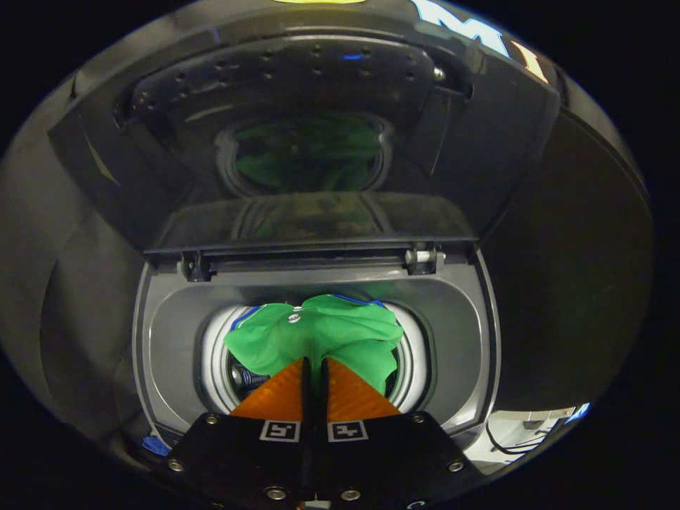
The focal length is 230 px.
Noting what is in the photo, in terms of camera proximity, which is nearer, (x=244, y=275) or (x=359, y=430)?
(x=359, y=430)

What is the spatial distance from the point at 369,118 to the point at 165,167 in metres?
0.146

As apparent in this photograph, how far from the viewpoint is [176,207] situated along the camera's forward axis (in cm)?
15.8

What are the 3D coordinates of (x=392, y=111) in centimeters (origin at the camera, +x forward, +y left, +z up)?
(11.1, -3.4, 9.9)

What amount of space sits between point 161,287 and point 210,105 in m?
0.216

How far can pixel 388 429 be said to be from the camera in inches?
2.50

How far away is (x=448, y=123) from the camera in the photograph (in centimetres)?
11.6

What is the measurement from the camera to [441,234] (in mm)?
216

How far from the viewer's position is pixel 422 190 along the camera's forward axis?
17.2 cm

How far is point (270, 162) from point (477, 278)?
0.242 meters

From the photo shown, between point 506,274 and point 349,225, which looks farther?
point 506,274

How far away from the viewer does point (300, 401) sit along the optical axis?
91 millimetres

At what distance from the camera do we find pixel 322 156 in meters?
0.141

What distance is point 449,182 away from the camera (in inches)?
6.48

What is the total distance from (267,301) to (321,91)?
21.9 cm

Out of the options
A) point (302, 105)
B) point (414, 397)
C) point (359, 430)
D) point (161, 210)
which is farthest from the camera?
point (414, 397)

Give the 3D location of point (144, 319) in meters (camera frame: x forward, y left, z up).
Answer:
(0.170, 0.204, -0.077)

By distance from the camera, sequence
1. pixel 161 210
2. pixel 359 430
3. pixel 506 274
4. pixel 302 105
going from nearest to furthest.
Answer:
1. pixel 359 430
2. pixel 302 105
3. pixel 161 210
4. pixel 506 274

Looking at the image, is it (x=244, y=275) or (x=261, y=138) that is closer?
(x=261, y=138)

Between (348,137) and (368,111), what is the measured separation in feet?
0.079

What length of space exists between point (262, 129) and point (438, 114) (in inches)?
4.33

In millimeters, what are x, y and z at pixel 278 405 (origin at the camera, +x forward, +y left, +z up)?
(85, 27, -82)

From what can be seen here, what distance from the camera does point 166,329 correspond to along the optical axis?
0.182 meters
